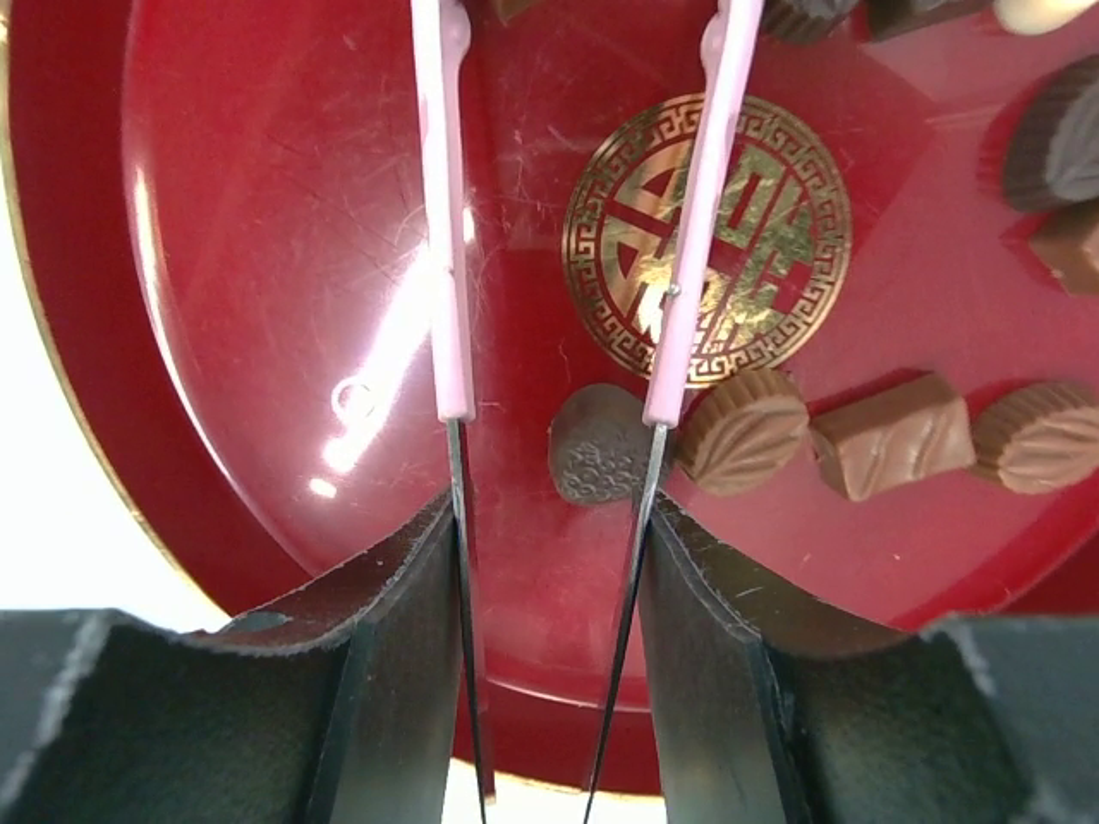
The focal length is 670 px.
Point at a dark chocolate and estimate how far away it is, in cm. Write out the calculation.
Pixel: (1051, 167)
Opposite edges: (1050, 81), (1050, 208)
Span in pixels = 208 − 81 = 127 px
True span ≈ 2.8 cm
Distance = focal length × true span ÷ span in pixels = 670 × 2.8 ÷ 127 = 14.8 cm
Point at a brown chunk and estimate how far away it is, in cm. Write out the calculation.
Pixel: (1036, 438)
Opposite edges: (1036, 385), (1036, 493)
Span in pixels = 493 − 385 = 108 px
True span ≈ 2.8 cm
Distance = focal length × true span ÷ span in pixels = 670 × 2.8 ÷ 108 = 17.4 cm
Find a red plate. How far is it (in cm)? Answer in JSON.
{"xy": [261, 167], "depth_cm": 15.7}
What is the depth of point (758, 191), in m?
0.158
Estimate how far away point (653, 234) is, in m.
0.161
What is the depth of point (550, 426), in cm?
17.7
